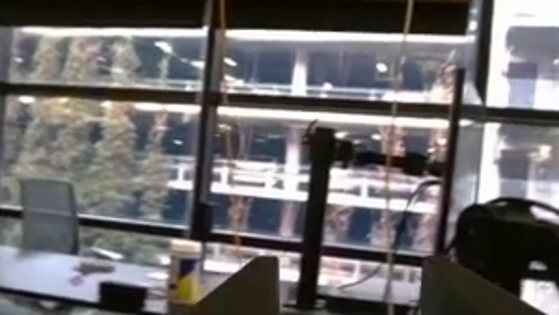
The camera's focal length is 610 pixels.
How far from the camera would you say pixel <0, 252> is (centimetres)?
279.9 cm
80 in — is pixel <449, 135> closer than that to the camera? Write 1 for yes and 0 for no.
1
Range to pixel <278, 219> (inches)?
136.6 in
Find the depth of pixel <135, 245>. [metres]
3.671 m
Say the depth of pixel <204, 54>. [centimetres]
359.4 cm
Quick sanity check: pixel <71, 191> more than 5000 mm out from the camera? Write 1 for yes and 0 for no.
0
